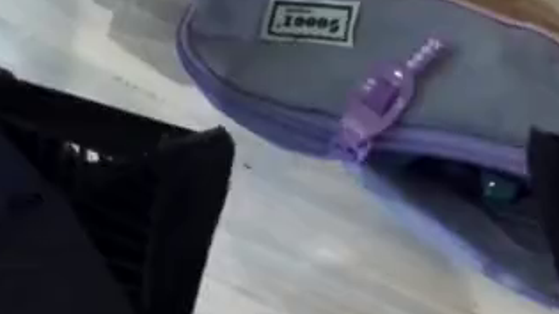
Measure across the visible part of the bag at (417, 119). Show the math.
True size ≈ 8.8 cm
Edge pixels: (380, 196), (474, 3)
Size in the image = √((474 − 380)² + (196 − 3)²) = 215 px
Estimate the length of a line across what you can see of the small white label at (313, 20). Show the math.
True size ≈ 3.8 cm
Edge pixels: (264, 16), (354, 24)
Size in the image = √((354 − 264)² + (24 − 16)²) = 90 px
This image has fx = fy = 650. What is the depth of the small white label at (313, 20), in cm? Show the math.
Distance = focal length × true size / size in the image = 650 × 3.8 / 90 = 27.4 cm
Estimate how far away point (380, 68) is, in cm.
24.5
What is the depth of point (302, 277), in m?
0.41
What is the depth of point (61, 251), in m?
0.12
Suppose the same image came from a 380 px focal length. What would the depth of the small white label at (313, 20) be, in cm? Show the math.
Distance = focal length × true size / size in the image = 380 × 3.8 / 90 = 16.0 cm
